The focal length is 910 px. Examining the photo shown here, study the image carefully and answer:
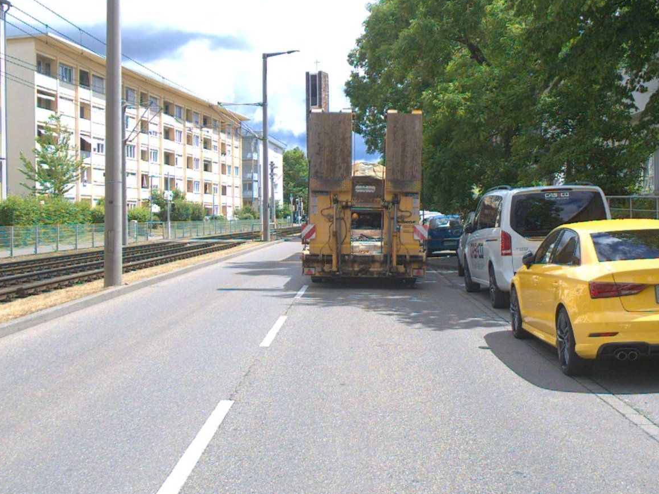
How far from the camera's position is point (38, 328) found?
1210cm

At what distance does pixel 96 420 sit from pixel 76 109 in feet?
246

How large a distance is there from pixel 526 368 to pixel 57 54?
71.0m

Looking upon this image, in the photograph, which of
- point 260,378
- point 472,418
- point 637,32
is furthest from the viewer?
point 637,32

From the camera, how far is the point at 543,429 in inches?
259

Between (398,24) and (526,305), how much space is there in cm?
1729

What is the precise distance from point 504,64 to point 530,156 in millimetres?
3165

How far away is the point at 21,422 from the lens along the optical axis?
22.2 feet

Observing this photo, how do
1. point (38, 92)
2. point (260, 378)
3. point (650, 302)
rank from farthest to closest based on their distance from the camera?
point (38, 92)
point (260, 378)
point (650, 302)

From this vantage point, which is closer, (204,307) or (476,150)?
(204,307)

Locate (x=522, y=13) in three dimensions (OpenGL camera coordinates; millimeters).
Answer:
(4085, 4718, -19070)

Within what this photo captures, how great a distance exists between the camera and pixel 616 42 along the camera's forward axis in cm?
1866

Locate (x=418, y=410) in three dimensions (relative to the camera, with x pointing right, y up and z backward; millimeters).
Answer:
(702, -1226, -7231)

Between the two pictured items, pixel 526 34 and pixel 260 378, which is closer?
pixel 260 378

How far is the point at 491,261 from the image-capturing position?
15.4m

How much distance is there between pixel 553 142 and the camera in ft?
75.4

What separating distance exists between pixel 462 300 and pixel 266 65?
113 feet

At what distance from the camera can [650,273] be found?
797 centimetres

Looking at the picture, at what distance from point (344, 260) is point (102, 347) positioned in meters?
8.45

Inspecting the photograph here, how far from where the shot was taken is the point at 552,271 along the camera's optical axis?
9.50 m

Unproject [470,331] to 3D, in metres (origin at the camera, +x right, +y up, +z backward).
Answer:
(1.83, -1.05, -11.86)

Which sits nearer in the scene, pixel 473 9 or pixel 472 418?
pixel 472 418

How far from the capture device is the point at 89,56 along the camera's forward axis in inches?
3091
